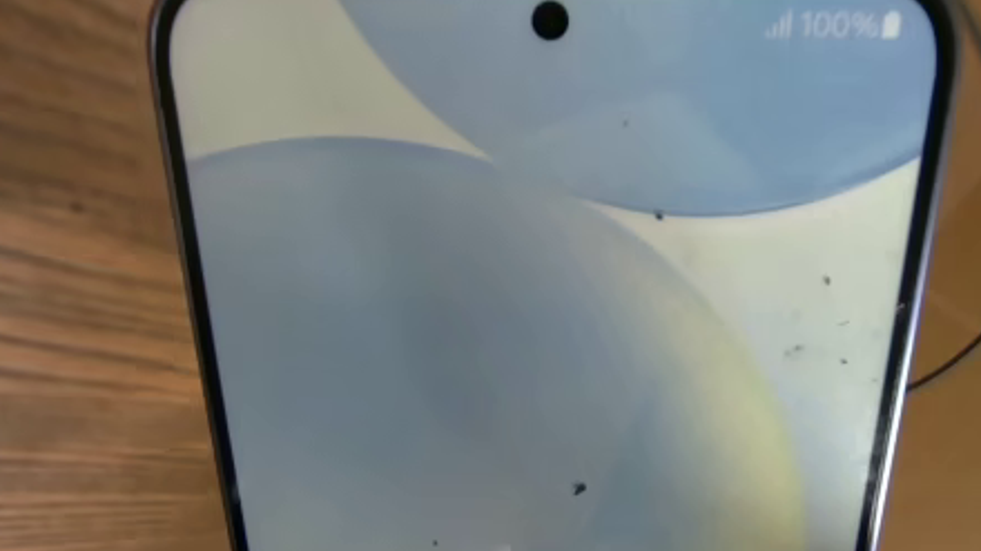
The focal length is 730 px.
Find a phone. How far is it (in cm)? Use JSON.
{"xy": [556, 188], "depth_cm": 6.9}
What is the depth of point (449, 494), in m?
0.08
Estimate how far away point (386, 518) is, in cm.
8.1
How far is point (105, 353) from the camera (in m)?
0.19
